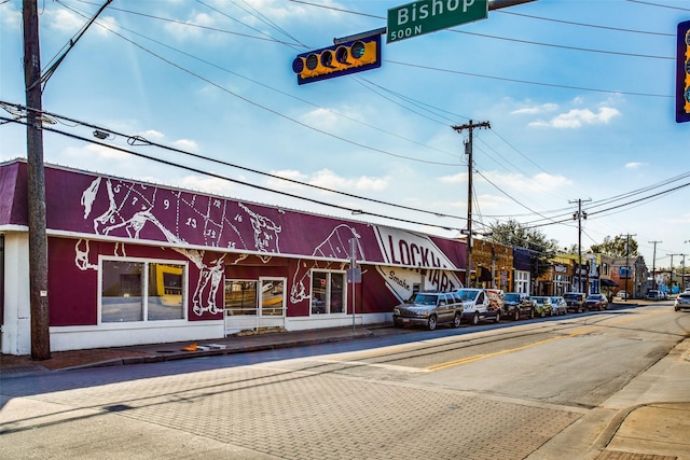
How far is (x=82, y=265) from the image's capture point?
16.5 metres

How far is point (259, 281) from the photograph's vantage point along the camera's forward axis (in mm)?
23125

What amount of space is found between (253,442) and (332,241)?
19.1m

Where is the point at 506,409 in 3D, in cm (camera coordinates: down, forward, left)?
(297, 962, -266)

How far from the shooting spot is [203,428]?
7.66 metres

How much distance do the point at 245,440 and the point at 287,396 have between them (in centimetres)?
288

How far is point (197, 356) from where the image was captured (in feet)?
53.9

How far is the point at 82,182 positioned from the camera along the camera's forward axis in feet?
54.1

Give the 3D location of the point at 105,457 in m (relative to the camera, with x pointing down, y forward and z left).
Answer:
(2.43, 6.24, 2.56)

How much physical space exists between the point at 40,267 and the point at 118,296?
11.4ft

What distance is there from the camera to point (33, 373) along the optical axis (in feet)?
41.8

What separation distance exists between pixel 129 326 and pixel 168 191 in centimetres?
444

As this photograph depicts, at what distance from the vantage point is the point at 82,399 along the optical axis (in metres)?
9.48

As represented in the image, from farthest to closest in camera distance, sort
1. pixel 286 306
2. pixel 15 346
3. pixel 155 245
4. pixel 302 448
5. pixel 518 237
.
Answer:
pixel 518 237
pixel 286 306
pixel 155 245
pixel 15 346
pixel 302 448

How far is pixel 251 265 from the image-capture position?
22453mm

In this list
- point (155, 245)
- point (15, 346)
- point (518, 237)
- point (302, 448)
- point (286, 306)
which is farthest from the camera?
point (518, 237)

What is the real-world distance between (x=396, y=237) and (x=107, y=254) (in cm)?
1713

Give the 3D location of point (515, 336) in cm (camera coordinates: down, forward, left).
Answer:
(424, 2317, -678)

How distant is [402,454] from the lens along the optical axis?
6.89 metres

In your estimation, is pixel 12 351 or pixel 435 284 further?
pixel 435 284

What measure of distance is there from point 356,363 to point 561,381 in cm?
481

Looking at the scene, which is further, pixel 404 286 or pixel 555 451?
pixel 404 286
